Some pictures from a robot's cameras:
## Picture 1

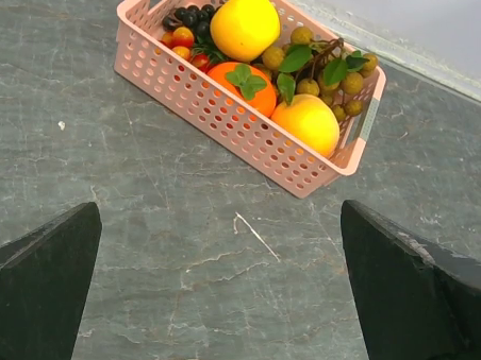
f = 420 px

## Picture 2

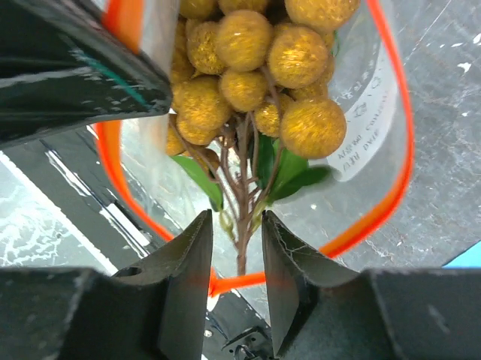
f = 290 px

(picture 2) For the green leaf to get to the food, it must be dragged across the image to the right.
